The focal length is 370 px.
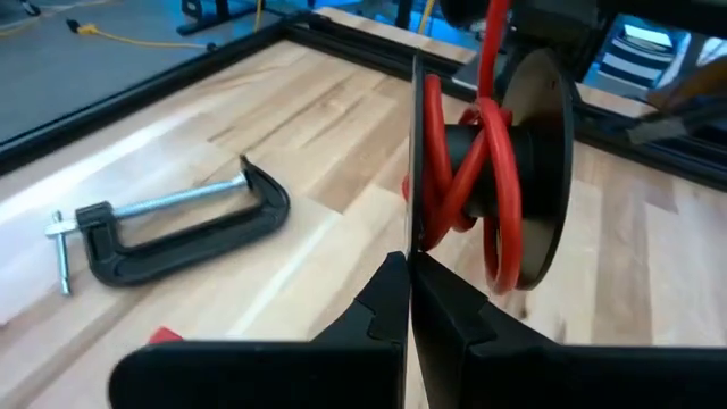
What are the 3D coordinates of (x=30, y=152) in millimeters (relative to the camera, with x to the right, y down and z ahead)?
(-310, -51, 335)

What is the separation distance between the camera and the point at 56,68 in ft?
6.647

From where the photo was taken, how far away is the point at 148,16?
2654 millimetres

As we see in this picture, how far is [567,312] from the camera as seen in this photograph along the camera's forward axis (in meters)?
0.286

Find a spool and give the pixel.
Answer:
[535, 170]

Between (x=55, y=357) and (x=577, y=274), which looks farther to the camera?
(x=577, y=274)

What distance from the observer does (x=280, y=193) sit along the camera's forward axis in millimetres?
323

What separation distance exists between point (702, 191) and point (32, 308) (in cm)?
63.9

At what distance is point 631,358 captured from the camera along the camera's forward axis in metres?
0.034

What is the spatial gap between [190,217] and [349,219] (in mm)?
136

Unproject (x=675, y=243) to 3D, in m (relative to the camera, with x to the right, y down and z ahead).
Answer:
(0.299, 0.034, 0.353)

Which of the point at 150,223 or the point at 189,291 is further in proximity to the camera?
the point at 150,223

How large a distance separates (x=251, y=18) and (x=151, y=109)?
111.87 inches

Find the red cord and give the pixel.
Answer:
(503, 170)

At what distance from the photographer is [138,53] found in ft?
7.352

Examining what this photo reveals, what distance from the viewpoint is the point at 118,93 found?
40.2cm

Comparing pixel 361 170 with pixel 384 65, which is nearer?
pixel 361 170

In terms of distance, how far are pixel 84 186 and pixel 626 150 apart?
583mm

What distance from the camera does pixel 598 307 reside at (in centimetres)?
29.3
